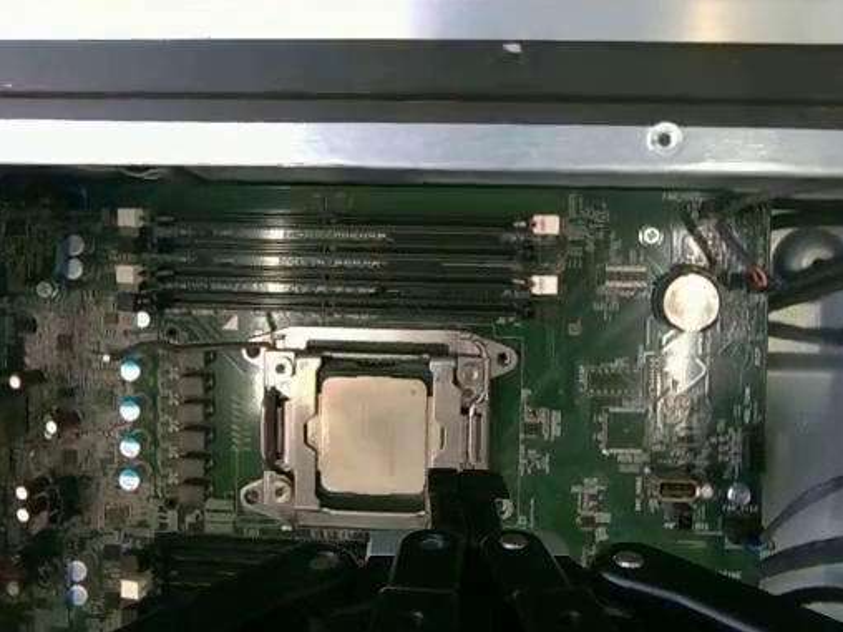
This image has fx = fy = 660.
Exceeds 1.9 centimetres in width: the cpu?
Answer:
Yes
